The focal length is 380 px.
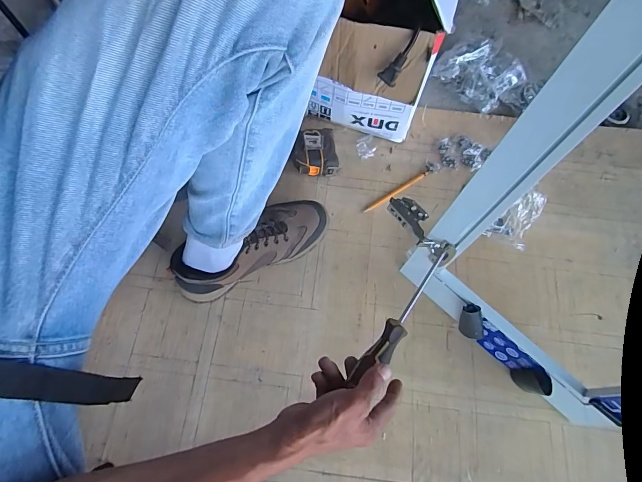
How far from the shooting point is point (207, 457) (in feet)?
1.001

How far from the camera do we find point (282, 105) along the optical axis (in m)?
0.322

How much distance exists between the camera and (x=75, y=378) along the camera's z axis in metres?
0.298

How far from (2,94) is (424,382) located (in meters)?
0.576

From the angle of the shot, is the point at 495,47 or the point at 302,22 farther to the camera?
the point at 495,47

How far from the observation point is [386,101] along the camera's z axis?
62.0 centimetres

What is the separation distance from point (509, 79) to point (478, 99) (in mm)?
70

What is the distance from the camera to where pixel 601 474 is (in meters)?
0.524

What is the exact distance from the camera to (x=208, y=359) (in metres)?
0.561

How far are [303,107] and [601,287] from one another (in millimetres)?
586

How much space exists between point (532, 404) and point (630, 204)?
0.415 m

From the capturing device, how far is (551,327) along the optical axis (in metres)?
0.597

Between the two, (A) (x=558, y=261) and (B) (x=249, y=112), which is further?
(A) (x=558, y=261)

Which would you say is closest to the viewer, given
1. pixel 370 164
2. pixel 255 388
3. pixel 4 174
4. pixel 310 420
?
pixel 4 174

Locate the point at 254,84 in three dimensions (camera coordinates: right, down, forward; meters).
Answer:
(-0.050, -0.117, 0.280)

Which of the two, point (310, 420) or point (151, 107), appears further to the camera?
point (310, 420)

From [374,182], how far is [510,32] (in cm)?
50.3

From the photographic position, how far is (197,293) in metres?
0.558

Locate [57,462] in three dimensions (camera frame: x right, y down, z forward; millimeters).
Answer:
(-197, 166, 281)

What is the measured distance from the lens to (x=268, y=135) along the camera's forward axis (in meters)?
0.343

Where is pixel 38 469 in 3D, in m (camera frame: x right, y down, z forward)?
(-0.206, 0.167, 0.274)

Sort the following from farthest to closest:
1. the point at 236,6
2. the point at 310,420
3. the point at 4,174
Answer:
the point at 310,420
the point at 4,174
the point at 236,6

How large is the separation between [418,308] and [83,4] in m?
0.539
